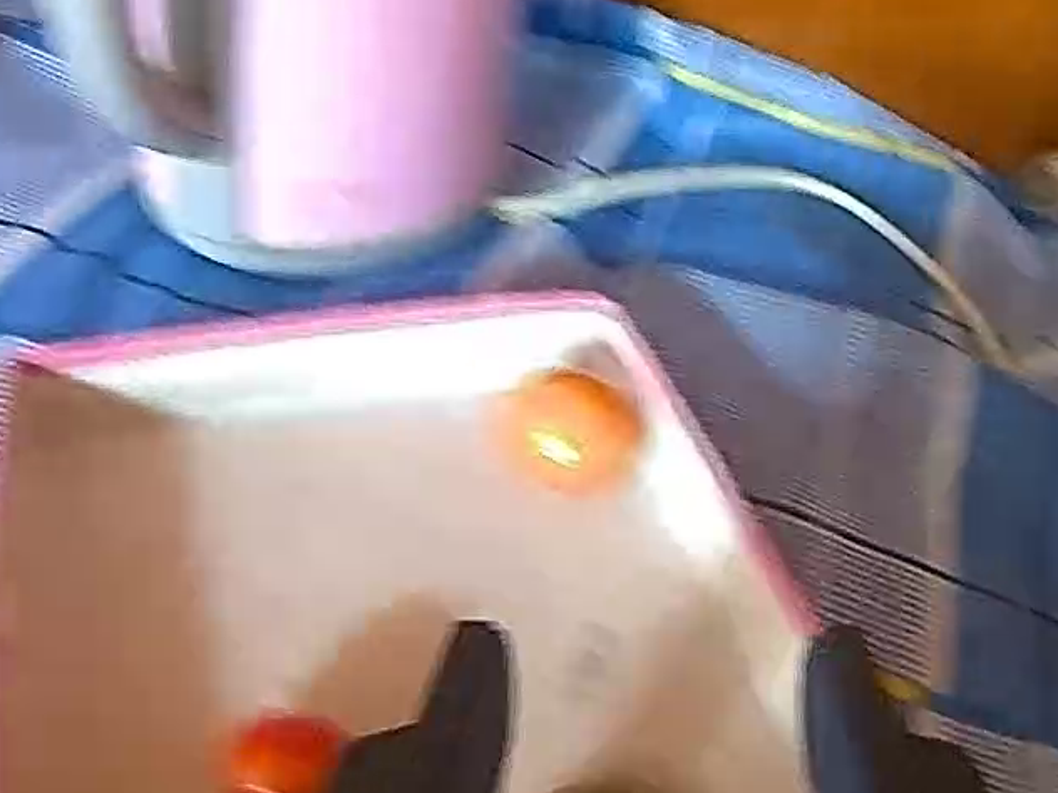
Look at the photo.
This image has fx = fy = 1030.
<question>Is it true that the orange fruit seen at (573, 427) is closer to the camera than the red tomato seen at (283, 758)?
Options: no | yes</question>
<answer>no</answer>
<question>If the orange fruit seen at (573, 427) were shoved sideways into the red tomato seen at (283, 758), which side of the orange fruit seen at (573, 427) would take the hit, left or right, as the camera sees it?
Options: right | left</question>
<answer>left</answer>
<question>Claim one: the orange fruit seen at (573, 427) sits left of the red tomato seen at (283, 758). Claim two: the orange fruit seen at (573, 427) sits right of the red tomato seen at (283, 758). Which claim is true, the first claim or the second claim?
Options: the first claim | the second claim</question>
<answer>the second claim</answer>
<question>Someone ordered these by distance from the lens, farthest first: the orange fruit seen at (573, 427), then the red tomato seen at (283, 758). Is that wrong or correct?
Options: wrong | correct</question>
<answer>correct</answer>
